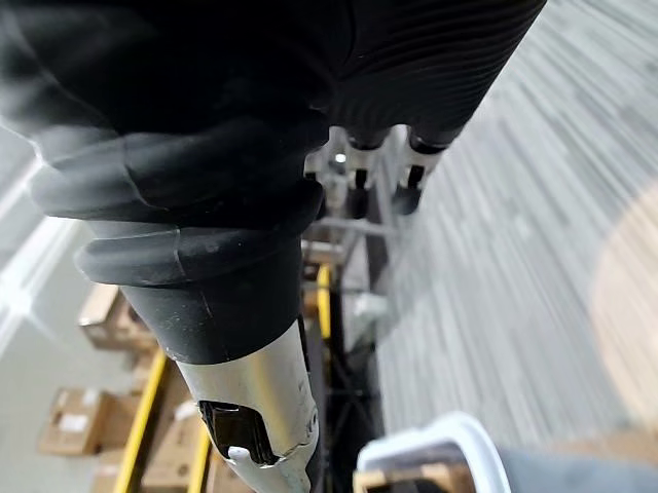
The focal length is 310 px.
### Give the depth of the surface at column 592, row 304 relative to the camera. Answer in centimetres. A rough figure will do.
About 72 cm from the camera.

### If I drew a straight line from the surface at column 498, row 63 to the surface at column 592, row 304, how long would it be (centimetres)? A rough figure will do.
~89 cm

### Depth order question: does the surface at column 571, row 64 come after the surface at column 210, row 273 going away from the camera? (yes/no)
yes

